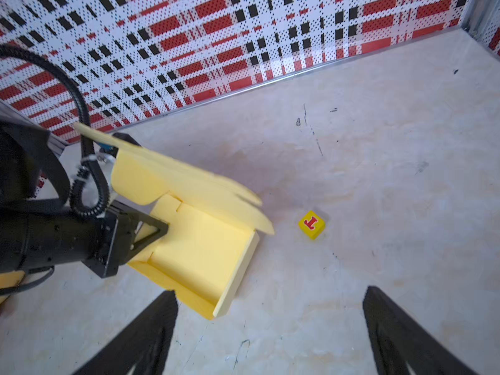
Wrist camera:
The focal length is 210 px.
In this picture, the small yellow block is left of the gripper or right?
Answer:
right
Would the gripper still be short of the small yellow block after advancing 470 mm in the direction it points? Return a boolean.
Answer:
False
